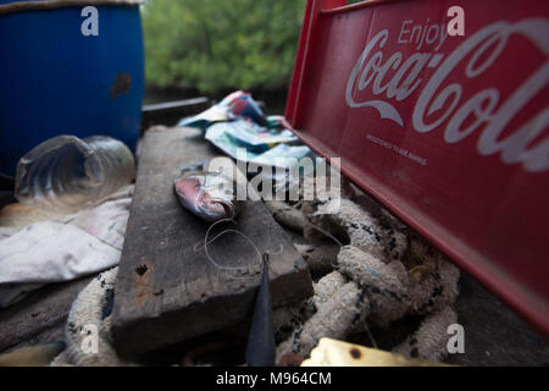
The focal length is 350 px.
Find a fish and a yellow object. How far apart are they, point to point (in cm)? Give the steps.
Fish: at (206, 193), depth ≈ 39.3 cm
Yellow object: at (358, 356), depth ≈ 27.5 cm
Offset across the image ≈ 19.3 cm
Depth offset = 39.3 − 27.5 = 11.8 cm
Distance = √(offset across the image² + depth offset²) = √(19.3² + 11.8²) = 22.6 cm
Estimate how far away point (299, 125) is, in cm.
58.4
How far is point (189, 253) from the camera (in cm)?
34.8
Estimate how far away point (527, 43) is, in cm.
26.1
